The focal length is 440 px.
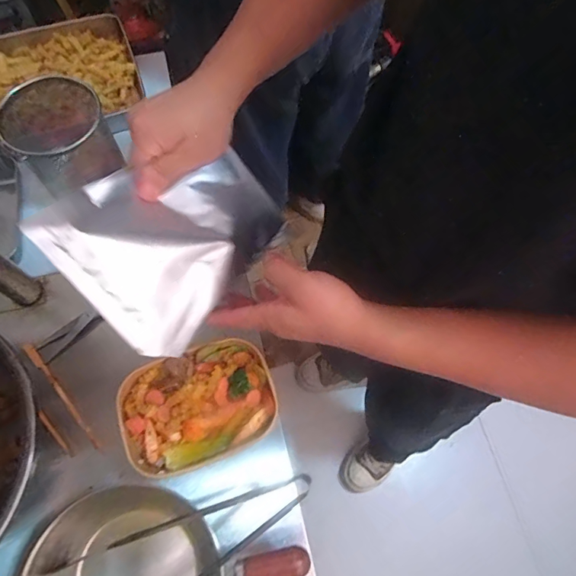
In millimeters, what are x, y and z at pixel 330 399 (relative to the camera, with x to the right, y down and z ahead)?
(124, 328, 1281)

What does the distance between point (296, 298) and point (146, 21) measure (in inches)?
36.21

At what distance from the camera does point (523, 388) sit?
1.072 ft

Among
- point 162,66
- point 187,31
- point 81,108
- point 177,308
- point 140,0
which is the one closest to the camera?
point 177,308

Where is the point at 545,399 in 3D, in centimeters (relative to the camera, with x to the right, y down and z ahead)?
(19.1, 8.3, 32.3)

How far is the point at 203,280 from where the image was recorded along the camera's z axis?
38.2 cm

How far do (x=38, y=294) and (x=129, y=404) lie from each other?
0.220 meters

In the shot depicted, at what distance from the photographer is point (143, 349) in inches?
14.40

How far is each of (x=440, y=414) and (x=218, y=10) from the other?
927 millimetres

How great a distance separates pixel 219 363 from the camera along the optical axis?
491 millimetres

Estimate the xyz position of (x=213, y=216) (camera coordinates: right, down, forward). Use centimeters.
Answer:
(-6.7, -6.5, 39.3)

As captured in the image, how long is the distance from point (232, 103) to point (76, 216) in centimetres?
16.7

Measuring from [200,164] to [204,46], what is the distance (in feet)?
2.341

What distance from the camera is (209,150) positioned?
0.393m

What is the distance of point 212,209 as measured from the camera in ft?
1.296

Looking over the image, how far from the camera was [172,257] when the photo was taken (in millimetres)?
367

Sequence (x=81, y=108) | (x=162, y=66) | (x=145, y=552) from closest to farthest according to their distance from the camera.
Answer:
(x=145, y=552)
(x=81, y=108)
(x=162, y=66)

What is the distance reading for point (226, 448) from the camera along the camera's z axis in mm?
458

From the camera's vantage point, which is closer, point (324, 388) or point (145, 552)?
point (145, 552)

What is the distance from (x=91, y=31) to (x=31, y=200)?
34.2 cm

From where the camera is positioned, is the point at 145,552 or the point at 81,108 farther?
the point at 81,108

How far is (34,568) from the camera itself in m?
0.423

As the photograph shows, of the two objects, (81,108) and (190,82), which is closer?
(190,82)
